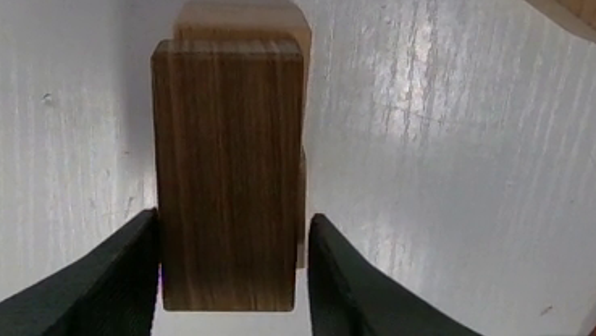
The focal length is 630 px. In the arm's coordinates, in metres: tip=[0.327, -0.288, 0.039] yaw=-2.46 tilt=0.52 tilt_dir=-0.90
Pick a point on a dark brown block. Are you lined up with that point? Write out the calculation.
Dark brown block: pixel (228, 170)
Where the gripper would land: (230, 224)
Gap right in the picture ≈ 0.000 m
Gap up in the picture ≈ 0.018 m
Picture right, in the arm's axes = (cos(yaw), sin(yaw)) = (cos(-2.46), sin(-2.46)) = (-0.777, -0.630)
Picture up, in the arm's axes = (-sin(yaw), cos(yaw)) = (0.630, -0.777)
Move = gap right × picture right + gap up × picture up = 0.000 × (-0.777, -0.630) + 0.018 × (0.630, -0.777) = (0.011, -0.014) m
New position = tip + move = (0.327, -0.288) + (0.011, -0.014) = (0.338, -0.302) m
Distance to move = √(0.011² + (-0.014)²) = 0.018 m
Lined up (within 0.02 m)? 0.018 < 0.02, so yes
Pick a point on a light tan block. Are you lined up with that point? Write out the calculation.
Light tan block: pixel (244, 18)
Where the gripper would land: (230, 224)
Gap right in the picture ≈ 0.003 m
Gap up in the picture ≈ 0.047 m
Picture right, in the arm's axes = (cos(yaw), sin(yaw)) = (cos(-2.46), sin(-2.46)) = (-0.777, -0.630)
Picture up, in the arm's axes = (-sin(yaw), cos(yaw)) = (0.630, -0.777)
Move = gap right × picture right + gap up × picture up = 0.003 × (-0.777, -0.630) + 0.047 × (0.630, -0.777) = (0.027, -0.038) m
New position = tip + move = (0.327, -0.288) + (0.027, -0.038) = (0.354, -0.326) m
Distance to move = √(0.027² + (-0.038)²) = 0.047 m
Lined up (within 0.02 m)? 0.047 ≥ 0.02, so no
